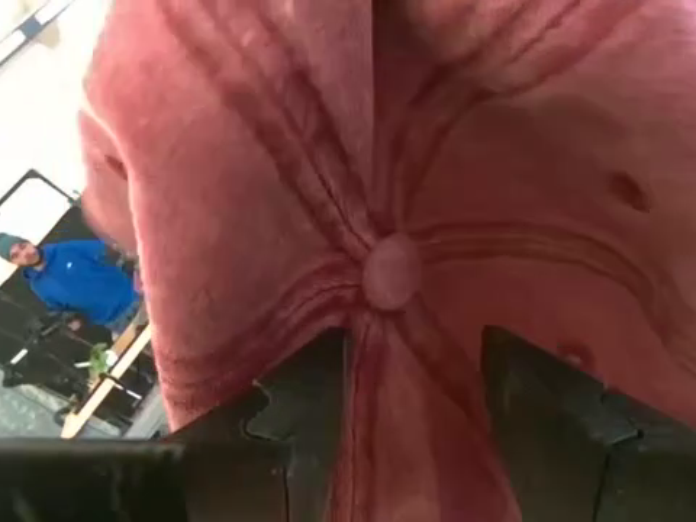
In tool terms, how much left/right and up/down until the tool tip points at the crown button at (390, 271) (centimetres)?
1 centimetre to the left / 2 centimetres up
the depth at the crown cloth at (400, 363) (centimetres)?
11 centimetres
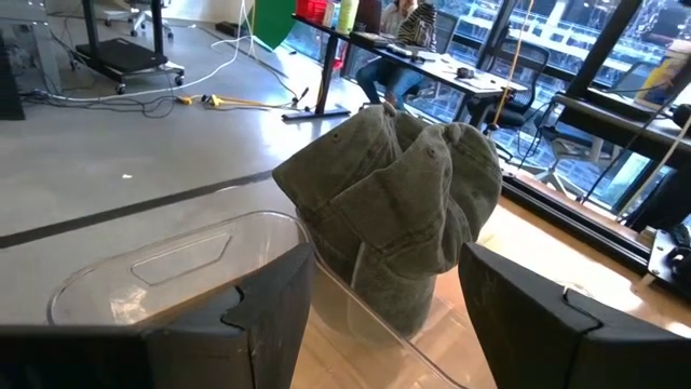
the depth at the hat at (402, 205) (centimetres)?
25 centimetres
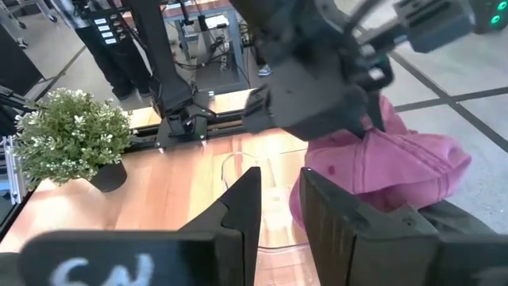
the depth at the pink hat at (397, 166) (centimetres)?
25 centimetres
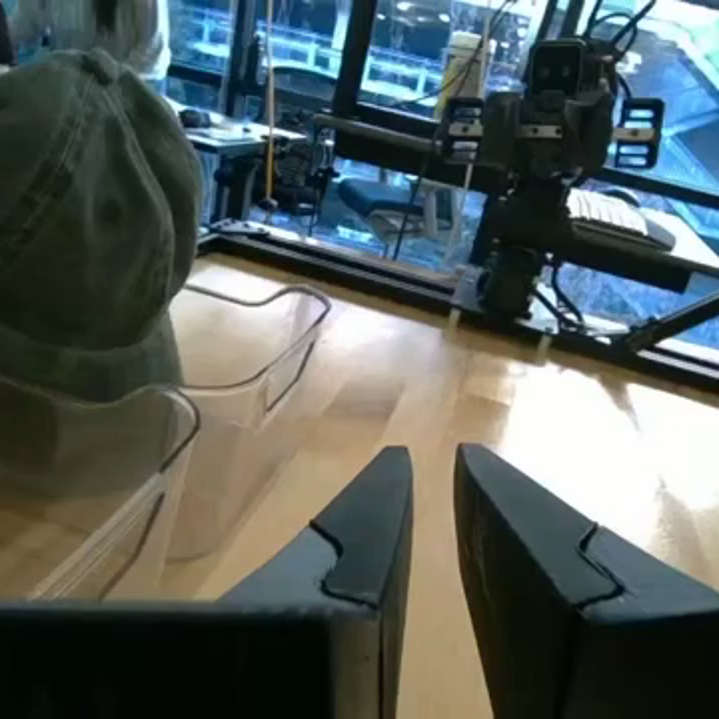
the depth at the green hat at (10, 238) (centimetres)?
28 centimetres
